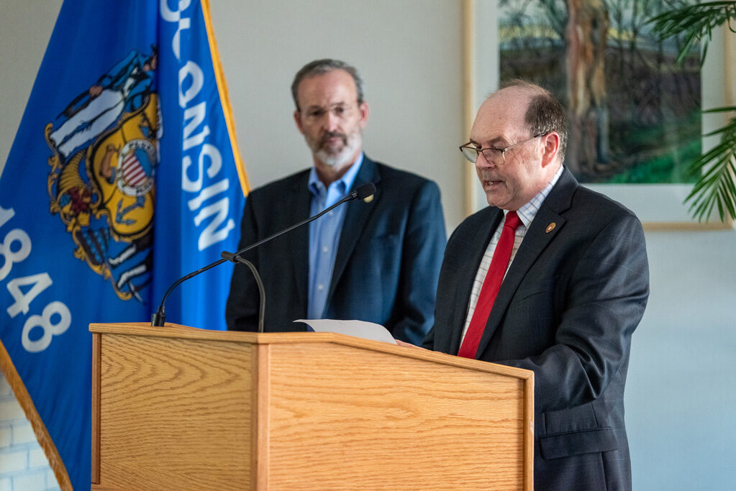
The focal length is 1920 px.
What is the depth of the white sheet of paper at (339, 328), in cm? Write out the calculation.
Endpoints: (294, 321), (393, 337)
Actual span ≈ 18.5 cm
Span in the image = sqrt((393 - 294)^2 + (337 - 321)^2) = 100 px
Depth = focal length * actual span / span in the image = 1920 * 18.5 / 100 = 355.2 cm
